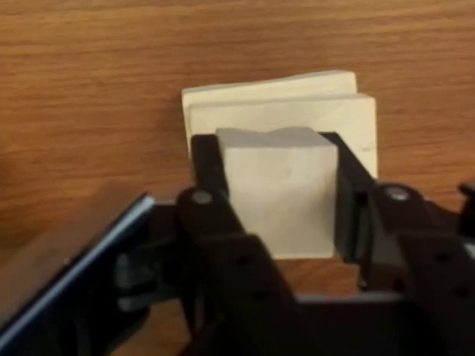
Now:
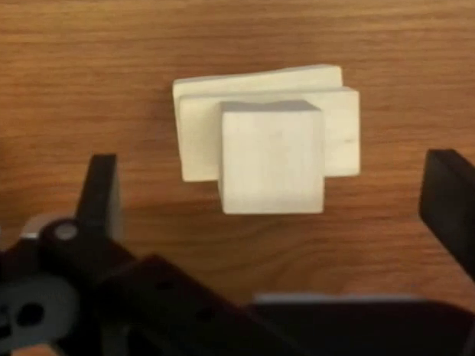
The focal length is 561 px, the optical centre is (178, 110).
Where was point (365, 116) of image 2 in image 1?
[380, 122]
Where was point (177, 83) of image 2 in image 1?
[186, 93]
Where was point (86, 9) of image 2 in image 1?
[88, 18]
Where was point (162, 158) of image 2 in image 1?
[171, 169]
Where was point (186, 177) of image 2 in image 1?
hidden
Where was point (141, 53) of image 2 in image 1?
[146, 62]
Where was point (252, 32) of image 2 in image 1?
[259, 37]
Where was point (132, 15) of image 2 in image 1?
[136, 23]
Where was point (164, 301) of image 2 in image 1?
on the gripper
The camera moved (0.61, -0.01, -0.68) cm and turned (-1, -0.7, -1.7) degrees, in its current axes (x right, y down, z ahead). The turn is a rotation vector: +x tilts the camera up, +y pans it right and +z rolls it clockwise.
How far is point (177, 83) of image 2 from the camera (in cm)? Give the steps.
Same point in image 1: (186, 93)
Lens distortion: small
With the camera's turn undone = (186, 93) rotated by (1, 0.7, 1.7) degrees = (194, 84)
Parallax in x = 194 - 177 = 17 px
Pixels from centre = 194 - 178 = 16 px
Depth = (focal length * move right - pixels from centre * move ahead) / parallax = (561 * 0.61 - 16 * (-0.68)) / 17 = (342.21 - (-10.88)) / 17 = 353.09 / 17 = 20.8 cm
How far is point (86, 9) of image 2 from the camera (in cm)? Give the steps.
Same point in image 1: (88, 18)
Lens distortion: small
With the camera's turn undone = (88, 18) rotated by (1, 0.7, 1.7) degrees = (98, 6)
Parallax in x = 98 - 86 = 12 px
Pixels from centre = 98 - 178 = -80 px
Depth = (focal length * move right - pixels from centre * move ahead) / parallax = (561 * 0.61 - (-80) * (-0.68)) / 12 = (342.21 - 54.4) / 12 = 287.81 / 12 = 24.0 cm
